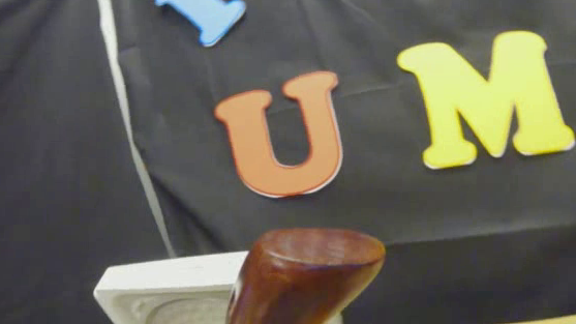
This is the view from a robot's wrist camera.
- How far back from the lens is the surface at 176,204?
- 83.9 cm
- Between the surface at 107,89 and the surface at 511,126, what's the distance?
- 101.9 cm
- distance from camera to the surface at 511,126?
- 60.4 cm
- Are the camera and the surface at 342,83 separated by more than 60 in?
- no
